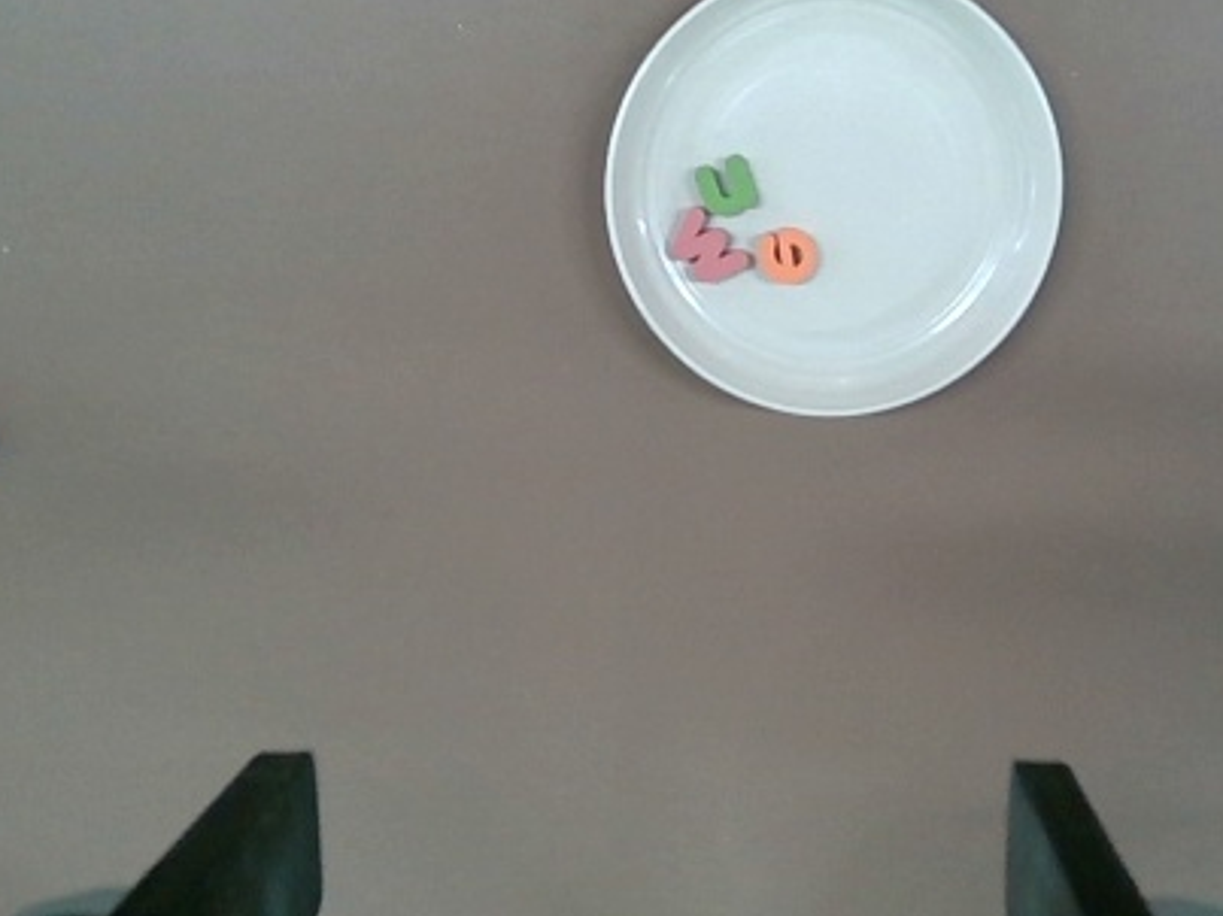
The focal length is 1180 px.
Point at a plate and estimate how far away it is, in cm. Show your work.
Position in the image: (887, 119)
Edges: (605, 186), (1060, 186)
Size in pixels = 1060 - 605 = 455 px
Real size: about 19.8 cm
Distance = focal length * real size / size in pixels = 1180 * 19.8 / 455 = 51.3 cm
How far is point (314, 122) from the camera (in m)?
0.530
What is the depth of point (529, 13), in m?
0.517
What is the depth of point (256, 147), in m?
0.533
